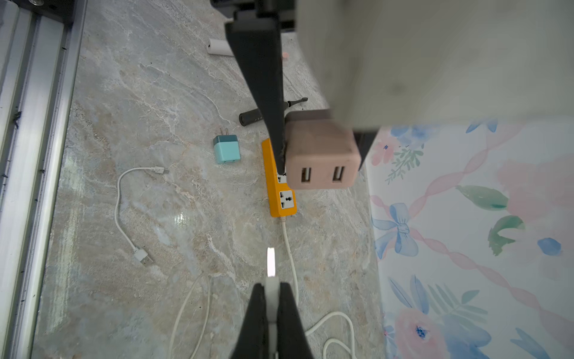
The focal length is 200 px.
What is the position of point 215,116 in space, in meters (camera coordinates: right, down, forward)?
(-0.115, -0.115, 0.392)

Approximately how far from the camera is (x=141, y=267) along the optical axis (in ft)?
0.951

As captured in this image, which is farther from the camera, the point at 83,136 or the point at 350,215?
the point at 350,215

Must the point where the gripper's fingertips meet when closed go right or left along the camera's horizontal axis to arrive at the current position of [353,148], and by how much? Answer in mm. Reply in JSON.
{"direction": "right", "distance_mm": 41}

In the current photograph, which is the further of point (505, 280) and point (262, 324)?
point (505, 280)

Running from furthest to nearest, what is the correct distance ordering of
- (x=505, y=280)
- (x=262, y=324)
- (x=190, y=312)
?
(x=505, y=280)
(x=190, y=312)
(x=262, y=324)

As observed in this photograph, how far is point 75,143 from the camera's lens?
270 mm

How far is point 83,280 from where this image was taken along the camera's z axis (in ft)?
0.834

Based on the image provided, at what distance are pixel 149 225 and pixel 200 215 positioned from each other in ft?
0.243

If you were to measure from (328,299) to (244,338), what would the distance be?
498mm

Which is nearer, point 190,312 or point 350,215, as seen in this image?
point 190,312

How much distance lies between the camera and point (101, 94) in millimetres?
295

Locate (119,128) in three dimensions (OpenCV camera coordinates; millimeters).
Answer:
(-232, -72, 301)

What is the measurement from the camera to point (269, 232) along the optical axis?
1.377 ft

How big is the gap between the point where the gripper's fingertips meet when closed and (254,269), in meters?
0.316

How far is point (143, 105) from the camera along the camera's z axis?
32.4 cm

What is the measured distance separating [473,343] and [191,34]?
875 millimetres

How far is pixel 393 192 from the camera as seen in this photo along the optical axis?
0.626 metres

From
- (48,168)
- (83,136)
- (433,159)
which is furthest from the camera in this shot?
(433,159)

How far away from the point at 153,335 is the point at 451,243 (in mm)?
661

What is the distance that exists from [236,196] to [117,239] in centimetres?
18.8

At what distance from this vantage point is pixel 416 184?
58.0cm

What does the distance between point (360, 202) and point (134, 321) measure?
1.923 ft

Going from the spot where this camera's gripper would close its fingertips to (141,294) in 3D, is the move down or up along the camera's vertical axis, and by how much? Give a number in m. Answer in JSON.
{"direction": "down", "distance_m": 0.101}

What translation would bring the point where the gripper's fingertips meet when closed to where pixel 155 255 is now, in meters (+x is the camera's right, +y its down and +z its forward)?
(-0.179, 0.056, 0.207)

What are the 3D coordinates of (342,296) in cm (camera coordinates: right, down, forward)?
(17.5, 27.8, 51.4)

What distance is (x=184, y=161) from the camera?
346mm
